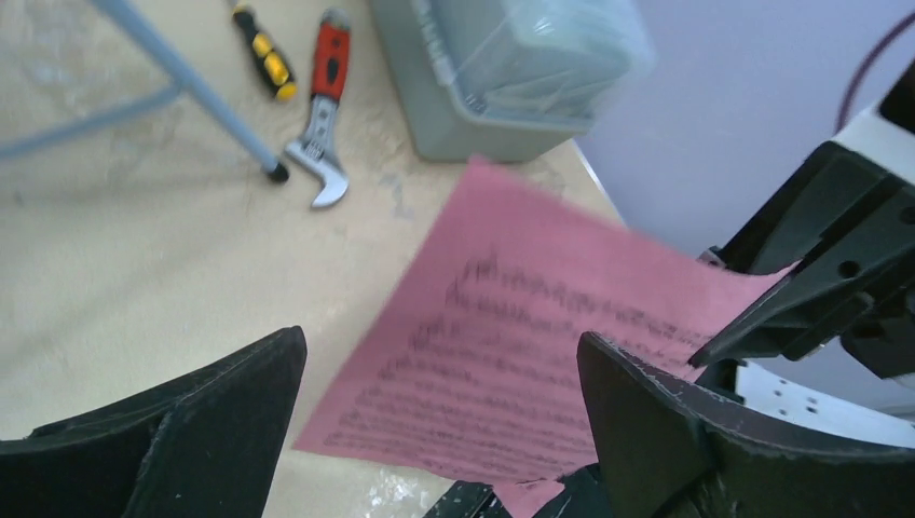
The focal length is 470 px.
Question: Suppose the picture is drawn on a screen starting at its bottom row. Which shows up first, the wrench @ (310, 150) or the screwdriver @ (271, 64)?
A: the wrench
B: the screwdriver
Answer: A

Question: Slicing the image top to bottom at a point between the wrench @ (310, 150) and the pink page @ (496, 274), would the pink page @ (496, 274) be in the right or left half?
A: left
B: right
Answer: B

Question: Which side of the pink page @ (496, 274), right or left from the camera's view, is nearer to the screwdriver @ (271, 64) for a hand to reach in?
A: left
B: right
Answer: A

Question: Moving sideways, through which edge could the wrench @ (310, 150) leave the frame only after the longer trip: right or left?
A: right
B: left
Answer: A

